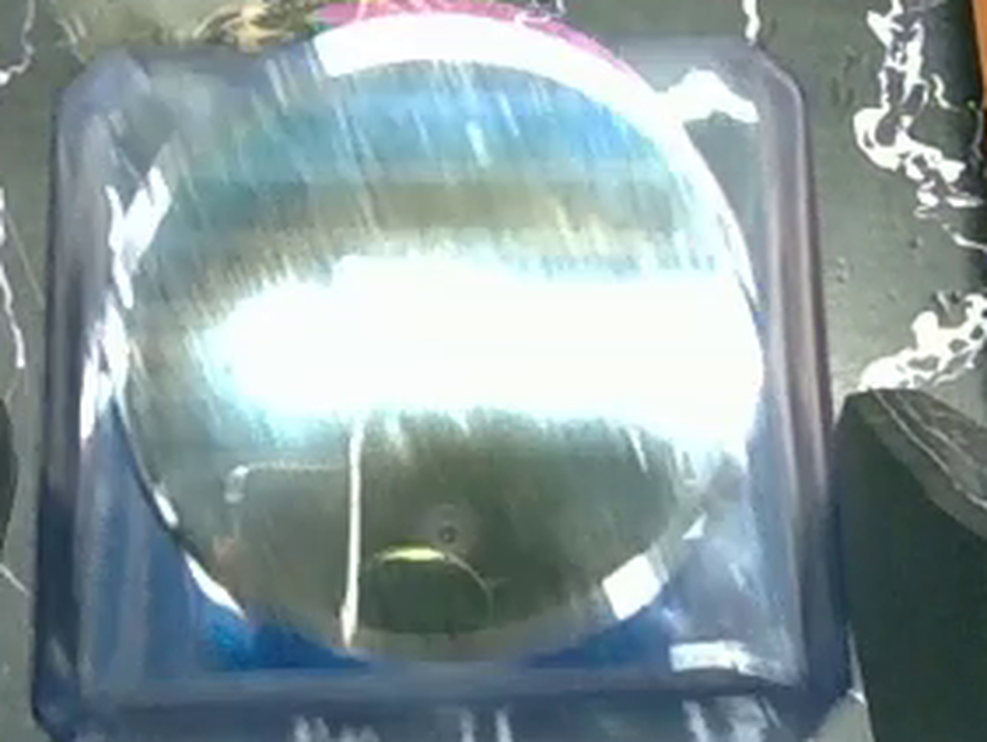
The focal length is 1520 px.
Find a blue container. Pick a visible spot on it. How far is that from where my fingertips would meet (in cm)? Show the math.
Where the fingertips would meet: at (422, 423), depth ~ 14.9 cm
Blue container: at (432, 498), depth ~ 11.6 cm
Forward = object depth - fingertip depth = 11.6 - 14.9 = -3.3 cm
Right of the fingertips ~ 0.2 cm
Down from the fingertips ~ 0.2 cm
Straight-line distance = sqrt(forward**2 + right**2 + down**2) = sqrt((-3.3)**2 + 0.2**2 + 0.2**2) = 3.3 cm
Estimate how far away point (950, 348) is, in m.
0.396
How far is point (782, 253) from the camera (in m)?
0.131
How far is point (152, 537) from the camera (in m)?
0.119
